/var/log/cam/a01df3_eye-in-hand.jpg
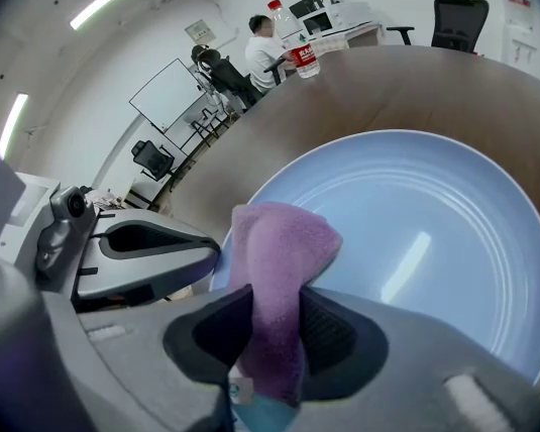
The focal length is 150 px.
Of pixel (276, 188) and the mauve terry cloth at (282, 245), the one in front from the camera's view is the mauve terry cloth at (282, 245).
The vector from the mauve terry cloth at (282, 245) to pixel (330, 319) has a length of 2.0 inches.
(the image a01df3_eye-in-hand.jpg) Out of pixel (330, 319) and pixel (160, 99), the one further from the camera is pixel (160, 99).
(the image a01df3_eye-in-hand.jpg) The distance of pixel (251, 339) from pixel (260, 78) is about 75.4 inches.
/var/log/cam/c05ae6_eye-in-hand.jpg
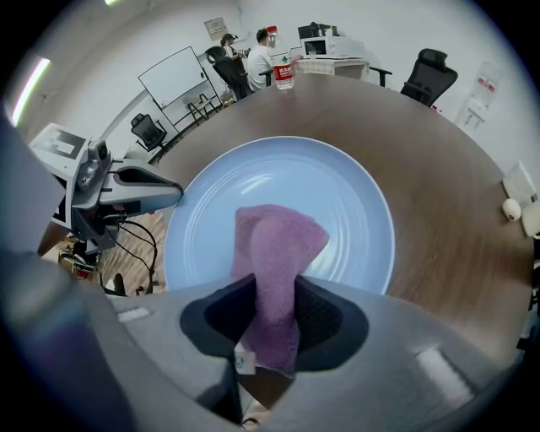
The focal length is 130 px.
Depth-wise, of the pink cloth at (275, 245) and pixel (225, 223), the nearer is the pink cloth at (275, 245).
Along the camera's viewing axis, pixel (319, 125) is 8.4 inches out.
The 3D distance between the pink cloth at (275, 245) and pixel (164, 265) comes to 6.0 inches.
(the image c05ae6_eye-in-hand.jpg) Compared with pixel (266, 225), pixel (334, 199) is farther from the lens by 1.2 inches.
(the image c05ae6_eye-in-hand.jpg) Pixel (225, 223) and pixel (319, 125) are 9.6 inches apart.
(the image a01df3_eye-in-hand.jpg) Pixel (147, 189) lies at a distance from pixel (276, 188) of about 158.0 inches.
